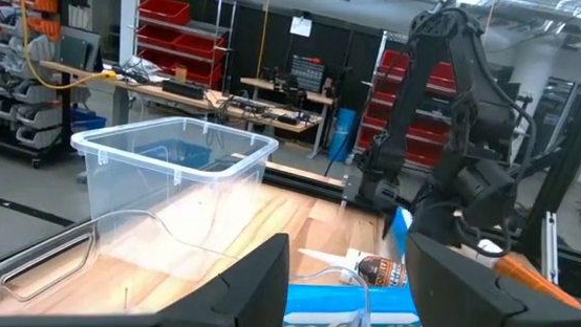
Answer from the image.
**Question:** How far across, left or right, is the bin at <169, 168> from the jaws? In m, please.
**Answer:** Roughly 0.17 meters left for the bin at <169, 168>.

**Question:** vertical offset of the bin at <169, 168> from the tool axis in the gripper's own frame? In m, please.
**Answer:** Move 0.04 meters down.

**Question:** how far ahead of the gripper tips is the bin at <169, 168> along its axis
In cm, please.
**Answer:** The bin at <169, 168> is 24 centimeters ahead.

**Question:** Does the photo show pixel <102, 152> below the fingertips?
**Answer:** No.

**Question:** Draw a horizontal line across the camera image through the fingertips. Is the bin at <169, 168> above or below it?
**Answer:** In the camera image, the bin at <169, 168> is above the fingertips.

